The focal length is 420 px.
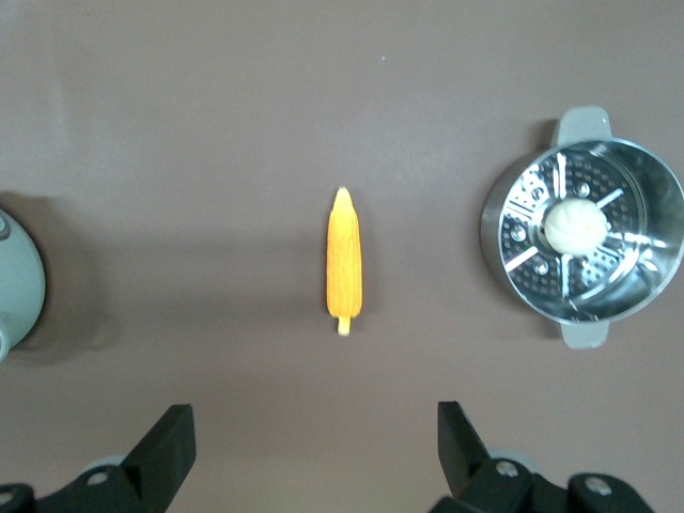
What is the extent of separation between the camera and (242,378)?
634mm

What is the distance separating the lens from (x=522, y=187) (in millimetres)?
584

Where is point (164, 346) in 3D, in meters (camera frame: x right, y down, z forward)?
(-0.276, 0.136, 0.629)

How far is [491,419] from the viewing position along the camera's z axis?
24.98 inches

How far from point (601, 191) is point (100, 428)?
83.6cm

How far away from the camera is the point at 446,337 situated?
617 millimetres

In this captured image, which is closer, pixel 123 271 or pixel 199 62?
pixel 199 62

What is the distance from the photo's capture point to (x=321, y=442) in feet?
2.12

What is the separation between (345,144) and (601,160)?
351 millimetres

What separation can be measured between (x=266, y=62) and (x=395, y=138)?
206mm

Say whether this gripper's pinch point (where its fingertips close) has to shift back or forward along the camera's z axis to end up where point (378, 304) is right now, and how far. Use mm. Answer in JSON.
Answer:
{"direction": "forward", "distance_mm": 449}

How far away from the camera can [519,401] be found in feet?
2.06

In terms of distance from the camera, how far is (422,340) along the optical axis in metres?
0.62

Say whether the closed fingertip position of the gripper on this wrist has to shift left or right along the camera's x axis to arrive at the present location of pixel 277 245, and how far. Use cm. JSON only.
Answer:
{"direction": "left", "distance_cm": 8.7}

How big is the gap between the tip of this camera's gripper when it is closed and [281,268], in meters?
0.45

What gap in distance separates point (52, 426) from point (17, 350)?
0.14 m

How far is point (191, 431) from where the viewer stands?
0.16 metres

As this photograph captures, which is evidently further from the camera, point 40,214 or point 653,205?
point 40,214

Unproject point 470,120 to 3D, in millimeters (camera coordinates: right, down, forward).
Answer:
(174, -191, 569)

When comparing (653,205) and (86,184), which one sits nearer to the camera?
(653,205)

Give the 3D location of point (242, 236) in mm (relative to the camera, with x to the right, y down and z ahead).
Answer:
(-149, -31, 602)

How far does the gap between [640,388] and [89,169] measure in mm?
881

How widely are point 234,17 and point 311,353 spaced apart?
486 mm

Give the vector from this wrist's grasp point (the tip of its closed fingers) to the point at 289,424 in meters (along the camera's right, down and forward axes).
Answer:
(-0.076, 0.200, 0.479)

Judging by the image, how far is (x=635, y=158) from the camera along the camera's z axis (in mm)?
528
